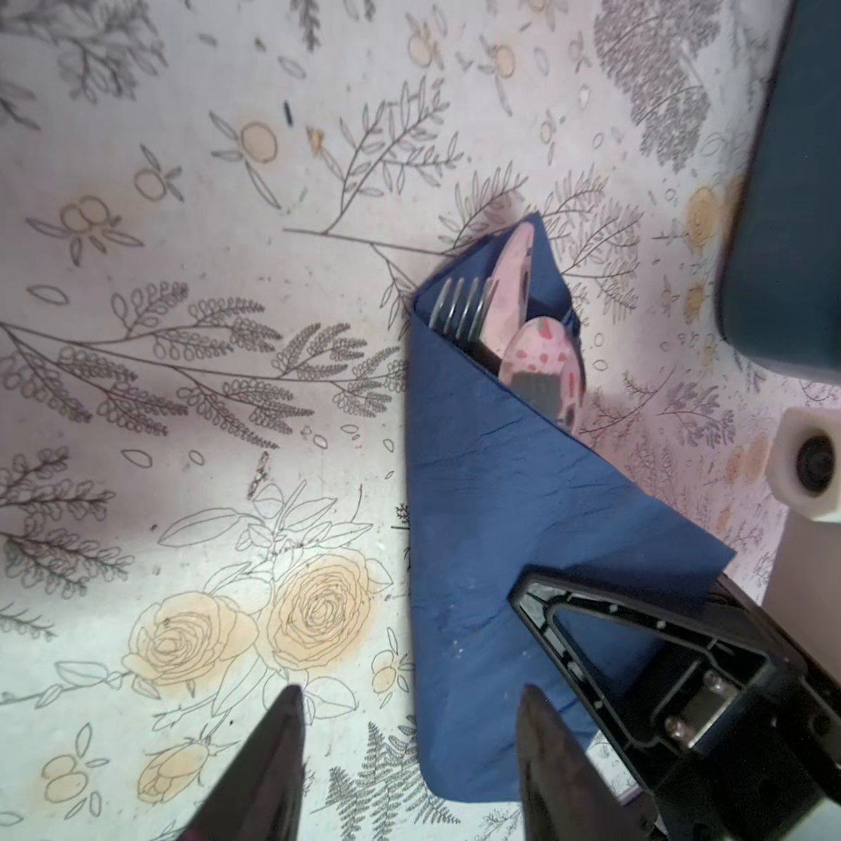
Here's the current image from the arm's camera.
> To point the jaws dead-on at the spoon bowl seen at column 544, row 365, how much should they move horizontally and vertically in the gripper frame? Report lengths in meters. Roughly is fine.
Right 0.05 meters / up 0.04 meters.
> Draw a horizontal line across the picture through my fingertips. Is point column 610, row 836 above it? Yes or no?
No.
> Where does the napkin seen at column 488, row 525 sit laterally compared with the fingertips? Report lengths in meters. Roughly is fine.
Right 0.03 meters.
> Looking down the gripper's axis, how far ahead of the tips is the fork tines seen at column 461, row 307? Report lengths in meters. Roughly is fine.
0.09 meters.
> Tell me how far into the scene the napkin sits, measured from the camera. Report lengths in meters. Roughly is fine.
0.16 meters.
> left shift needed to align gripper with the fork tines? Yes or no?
No.
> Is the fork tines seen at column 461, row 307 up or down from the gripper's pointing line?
Up.
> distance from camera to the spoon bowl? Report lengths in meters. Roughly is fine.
0.16 meters.
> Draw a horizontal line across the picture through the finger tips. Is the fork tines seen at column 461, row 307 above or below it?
Above.
